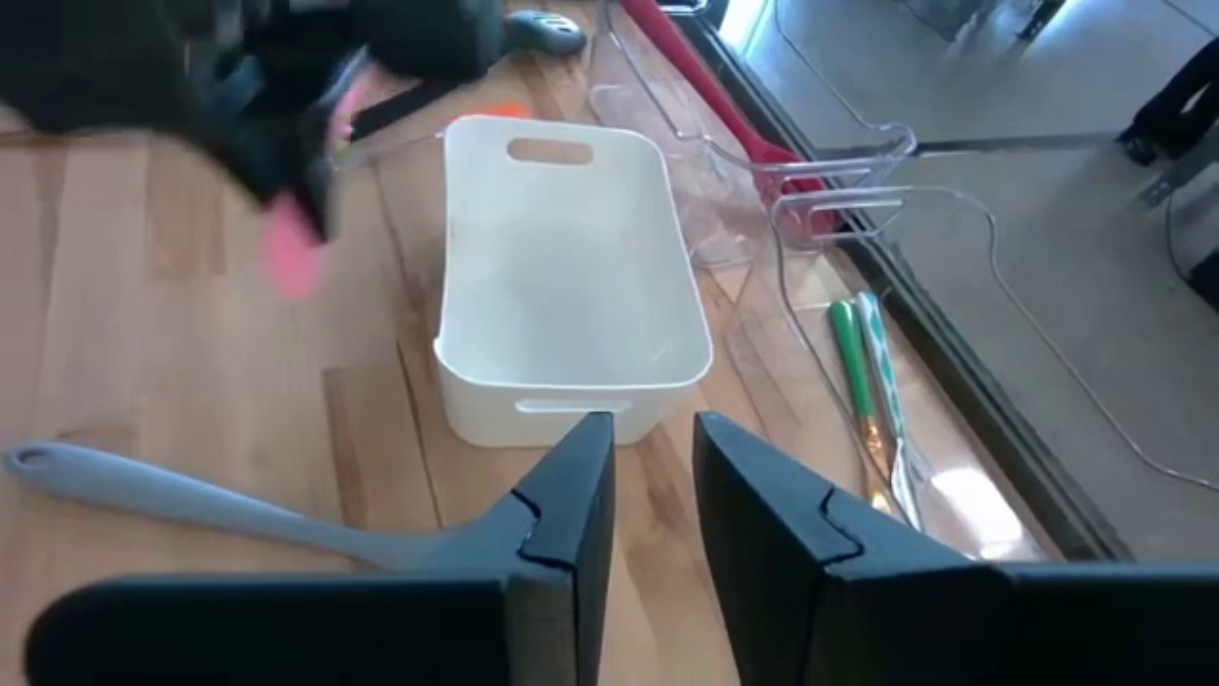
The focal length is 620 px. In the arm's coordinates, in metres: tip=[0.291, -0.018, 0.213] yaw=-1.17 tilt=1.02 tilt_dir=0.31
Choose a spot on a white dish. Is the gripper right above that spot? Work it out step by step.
White dish: pixel (562, 286)
Spot straight below the gripper: (553, 669)
Offset right in the picture ≈ -0.008 m
Offset up in the picture ≈ 0.232 m
Picture right, in the arm's axes = (cos(yaw), sin(yaw)) = (cos(-1.17), sin(-1.17)) = (0.390, -0.921)
Picture up, in the arm's axes = (-sin(yaw), cos(yaw)) = (0.921, 0.390)
Move = offset right × picture right + offset up × picture up = -0.008 × (0.390, -0.921) + 0.232 × (0.921, 0.390) = (0.211, 0.098) m
Target = tip + move = (0.291, -0.018) + (0.211, 0.098) = (0.502, 0.080) m
Length of the move = √(0.211² + 0.098²) = 0.233 m
Lined up (within 0.02 m)? 0.233 ≥ 0.02, so no
